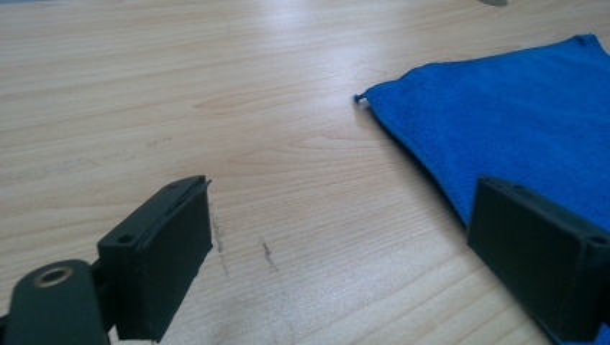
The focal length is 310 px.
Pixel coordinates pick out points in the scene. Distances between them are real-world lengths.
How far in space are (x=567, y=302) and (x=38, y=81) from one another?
0.294 metres

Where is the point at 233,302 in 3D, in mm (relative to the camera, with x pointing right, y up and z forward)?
(-32, -57, 137)

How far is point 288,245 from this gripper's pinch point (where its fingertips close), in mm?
55

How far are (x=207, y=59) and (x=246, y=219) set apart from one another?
150 millimetres

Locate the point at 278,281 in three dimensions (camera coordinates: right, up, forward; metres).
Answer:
(-0.013, -0.050, 0.145)

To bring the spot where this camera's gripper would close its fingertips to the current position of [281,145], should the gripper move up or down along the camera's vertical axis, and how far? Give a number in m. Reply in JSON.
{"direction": "up", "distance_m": 0.024}

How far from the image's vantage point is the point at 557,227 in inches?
2.63

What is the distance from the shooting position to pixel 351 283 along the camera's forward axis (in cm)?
14.8

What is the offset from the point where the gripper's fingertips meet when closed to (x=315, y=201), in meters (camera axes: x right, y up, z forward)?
(-0.004, -0.009, 0.061)

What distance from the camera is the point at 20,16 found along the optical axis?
0.849 feet

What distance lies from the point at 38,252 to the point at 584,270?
0.642 ft

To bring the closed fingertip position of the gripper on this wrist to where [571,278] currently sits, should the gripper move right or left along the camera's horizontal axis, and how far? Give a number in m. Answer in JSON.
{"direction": "right", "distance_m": 0.045}

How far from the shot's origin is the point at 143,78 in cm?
22.6

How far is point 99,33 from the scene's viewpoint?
25.6 cm

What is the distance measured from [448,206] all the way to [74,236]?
0.649 ft

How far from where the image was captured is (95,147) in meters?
0.183

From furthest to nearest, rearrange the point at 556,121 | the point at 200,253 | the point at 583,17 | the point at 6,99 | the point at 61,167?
the point at 583,17, the point at 556,121, the point at 6,99, the point at 61,167, the point at 200,253

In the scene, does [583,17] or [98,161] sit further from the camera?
[583,17]

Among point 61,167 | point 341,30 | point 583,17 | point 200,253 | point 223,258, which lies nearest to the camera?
point 200,253

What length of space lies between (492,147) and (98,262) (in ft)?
0.767

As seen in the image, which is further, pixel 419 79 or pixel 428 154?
pixel 419 79

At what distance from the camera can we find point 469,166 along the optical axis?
202mm

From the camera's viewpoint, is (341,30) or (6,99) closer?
(6,99)

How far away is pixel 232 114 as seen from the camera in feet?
0.696

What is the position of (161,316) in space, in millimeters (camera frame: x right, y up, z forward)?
(-31, -32, 68)

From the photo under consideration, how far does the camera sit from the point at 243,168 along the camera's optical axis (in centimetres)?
18.4

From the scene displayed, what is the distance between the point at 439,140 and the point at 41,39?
31.0cm
